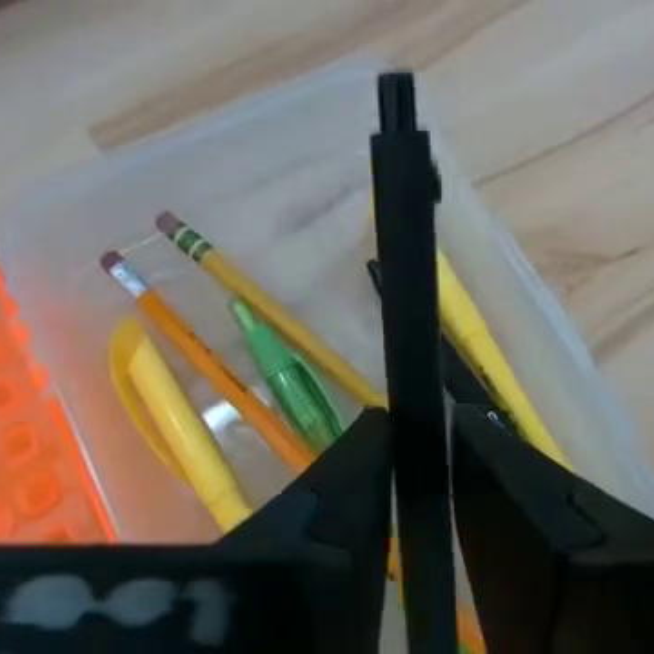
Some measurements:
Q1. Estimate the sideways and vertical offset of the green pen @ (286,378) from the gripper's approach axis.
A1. 3.7 centimeters left / 2.0 centimeters down

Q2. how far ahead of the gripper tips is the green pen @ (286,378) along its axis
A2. Approximately 7.0 centimeters

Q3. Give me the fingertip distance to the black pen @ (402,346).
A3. Approximately 2.4 centimeters

